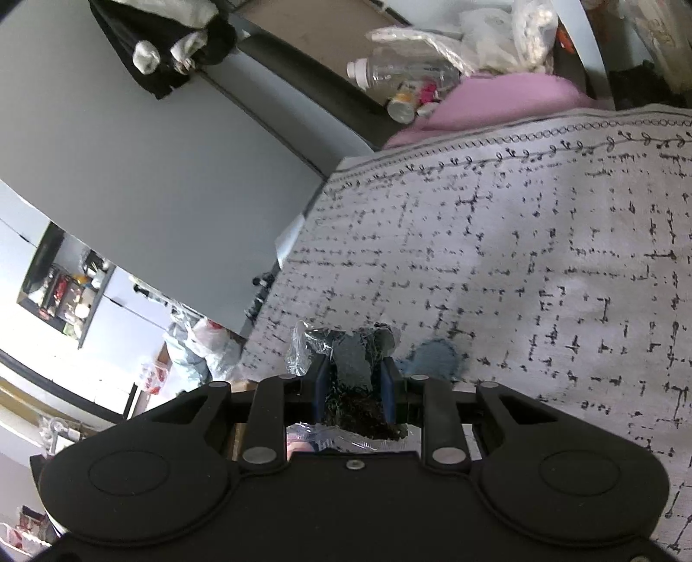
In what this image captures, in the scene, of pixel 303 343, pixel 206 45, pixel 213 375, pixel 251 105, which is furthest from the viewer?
pixel 213 375

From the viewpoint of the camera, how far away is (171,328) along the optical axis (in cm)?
151.9

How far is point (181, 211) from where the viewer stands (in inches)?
47.74

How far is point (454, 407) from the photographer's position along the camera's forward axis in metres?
0.076

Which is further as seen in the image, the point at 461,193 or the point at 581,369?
the point at 461,193

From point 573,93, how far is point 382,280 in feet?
1.222

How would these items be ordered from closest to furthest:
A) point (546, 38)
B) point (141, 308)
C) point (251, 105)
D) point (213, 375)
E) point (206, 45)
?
1. point (546, 38)
2. point (206, 45)
3. point (251, 105)
4. point (213, 375)
5. point (141, 308)

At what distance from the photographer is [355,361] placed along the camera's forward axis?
13.7cm

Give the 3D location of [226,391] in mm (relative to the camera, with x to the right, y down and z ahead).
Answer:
(-37, 31, 85)

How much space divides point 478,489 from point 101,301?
2.663 metres

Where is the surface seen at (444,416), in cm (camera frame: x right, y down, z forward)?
(2.2, 3.2, 7.2)

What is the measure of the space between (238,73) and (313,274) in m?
1.154

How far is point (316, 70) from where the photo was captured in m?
0.552

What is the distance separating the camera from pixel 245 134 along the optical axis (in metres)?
1.356

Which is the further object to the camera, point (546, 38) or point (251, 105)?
point (251, 105)

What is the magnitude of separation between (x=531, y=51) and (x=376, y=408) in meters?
0.565

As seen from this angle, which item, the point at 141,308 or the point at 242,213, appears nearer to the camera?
the point at 242,213

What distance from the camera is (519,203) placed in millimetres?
294

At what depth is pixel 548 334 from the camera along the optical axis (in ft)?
0.708

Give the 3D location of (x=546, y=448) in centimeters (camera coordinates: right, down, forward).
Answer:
(4.0, 3.4, 5.2)

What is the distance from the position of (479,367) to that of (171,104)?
1500mm

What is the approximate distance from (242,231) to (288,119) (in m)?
0.559

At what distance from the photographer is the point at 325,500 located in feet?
0.150
